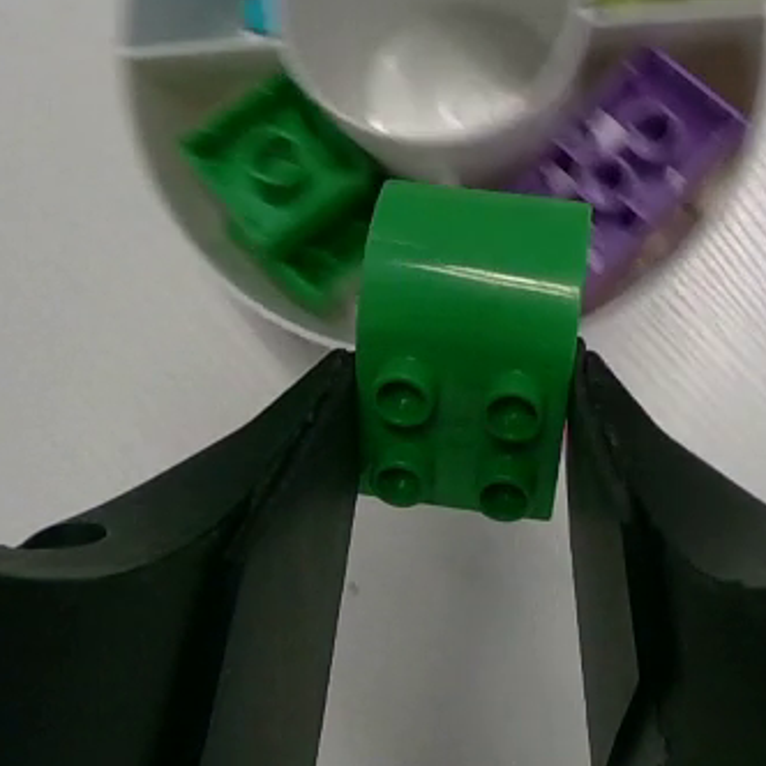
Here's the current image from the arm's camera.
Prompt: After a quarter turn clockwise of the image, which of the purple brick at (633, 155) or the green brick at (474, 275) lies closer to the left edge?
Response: the green brick

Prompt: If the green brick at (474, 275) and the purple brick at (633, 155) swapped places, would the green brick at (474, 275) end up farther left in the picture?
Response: no

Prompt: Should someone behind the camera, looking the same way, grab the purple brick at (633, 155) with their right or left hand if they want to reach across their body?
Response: left

